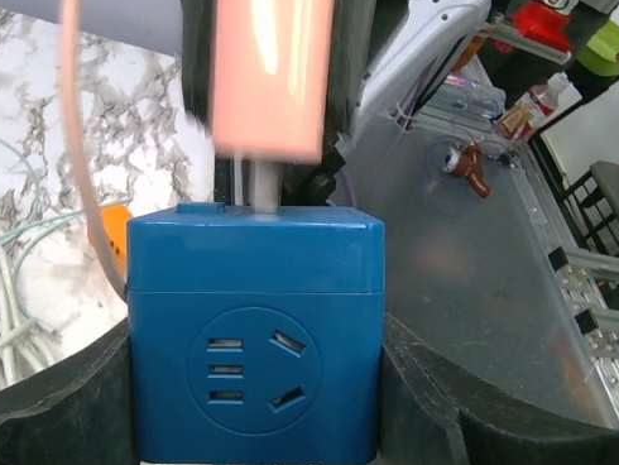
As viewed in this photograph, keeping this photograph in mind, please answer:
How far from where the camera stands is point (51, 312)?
42.7 centimetres

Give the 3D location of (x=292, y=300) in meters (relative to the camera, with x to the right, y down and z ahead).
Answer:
(-0.004, 0.015, 0.109)

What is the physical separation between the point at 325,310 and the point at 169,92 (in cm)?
62.5

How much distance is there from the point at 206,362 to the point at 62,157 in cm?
50.4

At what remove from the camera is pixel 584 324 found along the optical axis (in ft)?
2.350

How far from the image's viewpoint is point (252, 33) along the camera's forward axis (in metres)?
0.110

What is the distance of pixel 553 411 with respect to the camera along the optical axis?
0.603 metres

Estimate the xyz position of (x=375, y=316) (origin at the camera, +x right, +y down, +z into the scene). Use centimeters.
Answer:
(1.5, 1.9, 11.2)

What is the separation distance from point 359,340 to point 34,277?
1.387ft

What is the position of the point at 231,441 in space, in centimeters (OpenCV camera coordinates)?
(-1.8, 4.8, 11.1)

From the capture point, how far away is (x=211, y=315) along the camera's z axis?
0.355ft

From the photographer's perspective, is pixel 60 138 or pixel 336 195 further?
pixel 336 195

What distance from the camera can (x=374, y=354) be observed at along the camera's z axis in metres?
0.112

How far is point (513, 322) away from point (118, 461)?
65.2 centimetres

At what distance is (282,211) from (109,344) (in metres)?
0.054

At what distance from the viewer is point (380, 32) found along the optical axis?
16.5 cm

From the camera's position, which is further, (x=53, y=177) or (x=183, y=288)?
(x=53, y=177)

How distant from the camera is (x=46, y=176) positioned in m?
0.511

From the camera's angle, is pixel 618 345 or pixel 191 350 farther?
pixel 618 345

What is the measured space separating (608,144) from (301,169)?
2.612m

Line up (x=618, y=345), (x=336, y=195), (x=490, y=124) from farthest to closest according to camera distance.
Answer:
(x=490, y=124) → (x=618, y=345) → (x=336, y=195)

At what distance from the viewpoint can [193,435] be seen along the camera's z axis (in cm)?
11.1

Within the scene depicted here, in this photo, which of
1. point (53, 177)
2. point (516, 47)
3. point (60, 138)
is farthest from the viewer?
point (516, 47)
